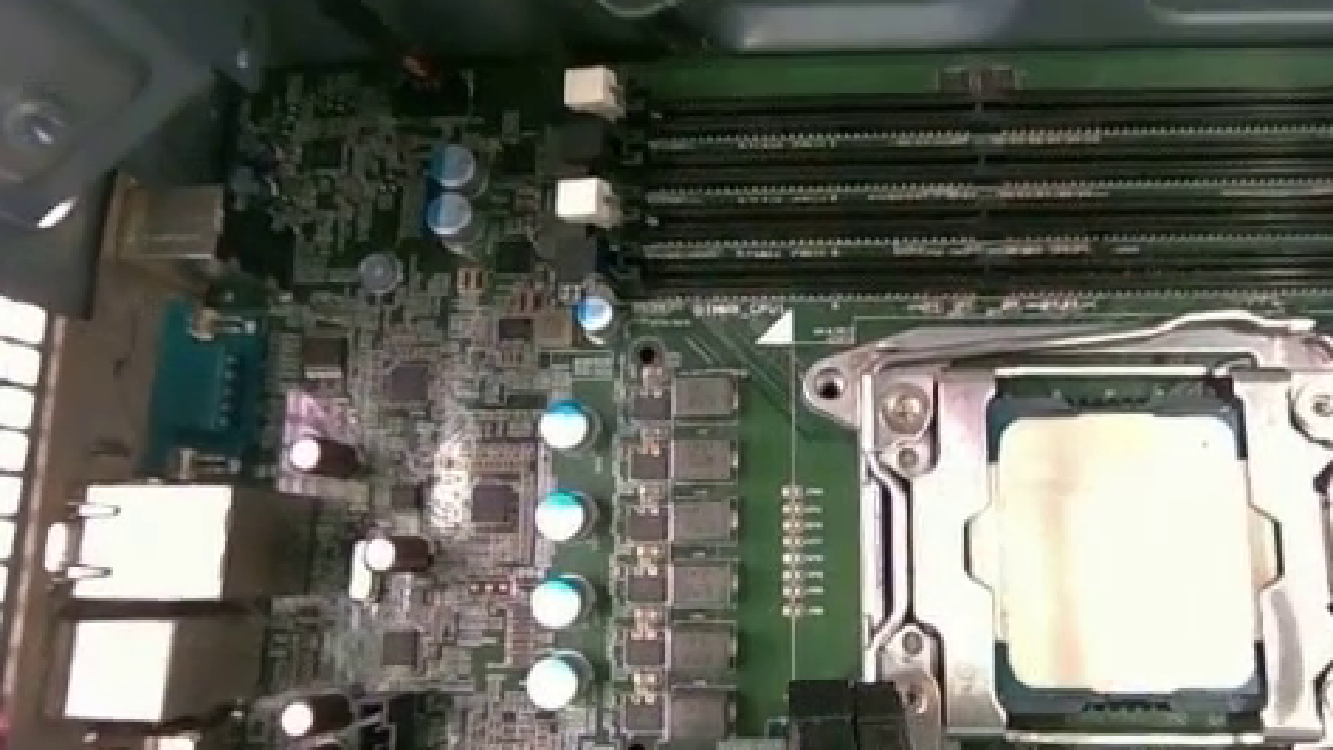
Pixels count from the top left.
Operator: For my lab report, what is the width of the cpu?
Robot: Best guess: 0.044 m.
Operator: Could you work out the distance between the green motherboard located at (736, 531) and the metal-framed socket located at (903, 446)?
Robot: Estimated: 0.031 m.
